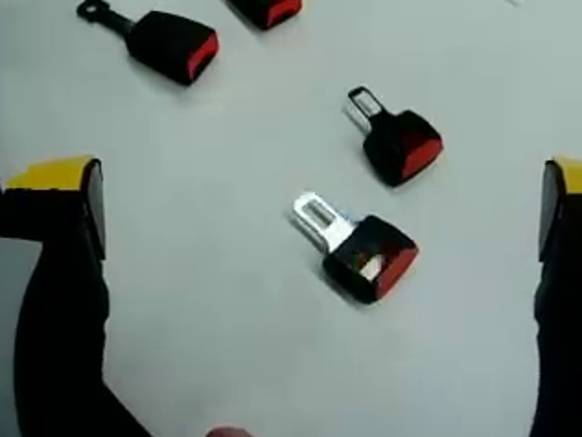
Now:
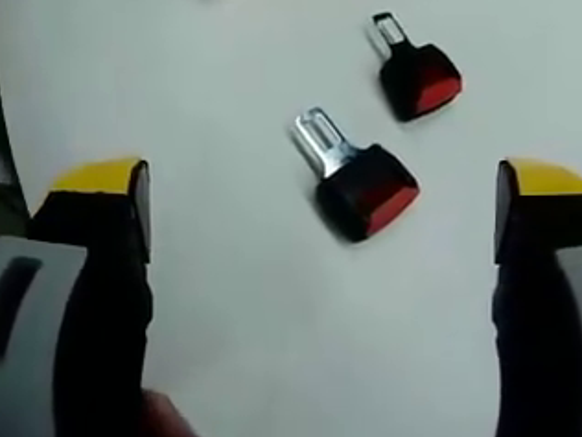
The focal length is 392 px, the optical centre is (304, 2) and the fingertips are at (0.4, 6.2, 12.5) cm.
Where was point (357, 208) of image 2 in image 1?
[363, 275]
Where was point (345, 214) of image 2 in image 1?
[353, 282]
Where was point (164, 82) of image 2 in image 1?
[161, 188]
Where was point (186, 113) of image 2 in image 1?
[187, 214]
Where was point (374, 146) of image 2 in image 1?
[369, 217]
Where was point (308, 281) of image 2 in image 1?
[327, 344]
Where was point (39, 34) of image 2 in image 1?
[32, 153]
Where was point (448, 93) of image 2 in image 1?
[430, 153]
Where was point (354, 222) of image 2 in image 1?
[362, 288]
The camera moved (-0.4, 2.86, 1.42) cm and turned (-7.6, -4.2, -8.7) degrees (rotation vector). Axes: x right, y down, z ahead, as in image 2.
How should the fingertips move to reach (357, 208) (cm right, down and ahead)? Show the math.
Same point in image 1: (363, 275)
Lens distortion: too large to triangulate
Depth by eye ≈ 19.6 cm
Right of the camera ≈ 2.9 cm
Down from the camera ≈ 11.5 cm
From the fingertips = (right, down, depth) - fingertips = (2.9, 11.5, 19.6) - (0.4, 6.2, 12.5) = (2.5, 5.3, 7.1) cm
Between the fingers? no
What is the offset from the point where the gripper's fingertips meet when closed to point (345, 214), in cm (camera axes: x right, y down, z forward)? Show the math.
Same point in image 1: (353, 282)
Lens distortion: too large to triangulate
Depth by eye ≈ 20.0 cm
Right of the camera ≈ 2.3 cm
Down from the camera ≈ 12.1 cm
From the fingertips = (right, down, depth) - fingertips = (2.3, 12.1, 20.0) - (0.4, 6.2, 12.5) = (1.9, 5.9, 7.5) cm
Between the fingers? no
